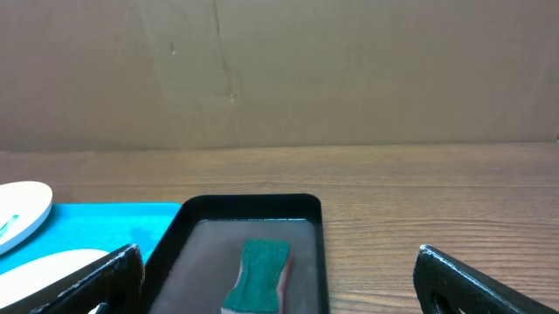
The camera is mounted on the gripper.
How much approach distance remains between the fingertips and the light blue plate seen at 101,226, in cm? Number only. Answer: 26.4
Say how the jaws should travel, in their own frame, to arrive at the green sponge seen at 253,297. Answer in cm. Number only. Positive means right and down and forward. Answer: -2.2, 15.8, 11.2
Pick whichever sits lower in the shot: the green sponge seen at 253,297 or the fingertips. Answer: the green sponge seen at 253,297
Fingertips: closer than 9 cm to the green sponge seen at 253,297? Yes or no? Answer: no
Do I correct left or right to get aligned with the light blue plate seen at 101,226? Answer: left
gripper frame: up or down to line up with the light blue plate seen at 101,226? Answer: down
